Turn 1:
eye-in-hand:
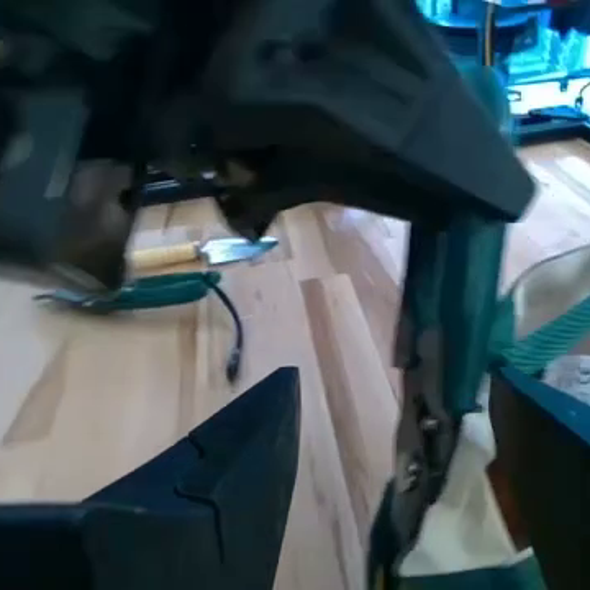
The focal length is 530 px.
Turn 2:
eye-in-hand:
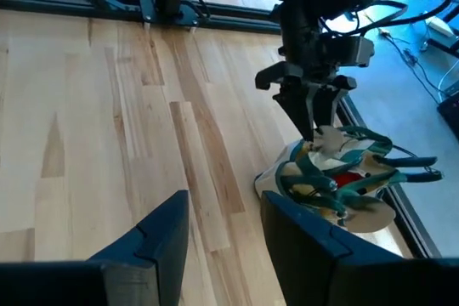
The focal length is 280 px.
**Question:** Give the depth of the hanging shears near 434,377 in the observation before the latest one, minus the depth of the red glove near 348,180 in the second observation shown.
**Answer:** -26.2 cm

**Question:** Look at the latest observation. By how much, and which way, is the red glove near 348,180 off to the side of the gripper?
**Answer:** 20.0 cm to the right

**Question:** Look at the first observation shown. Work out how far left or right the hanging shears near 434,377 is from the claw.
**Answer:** 1.1 cm to the right

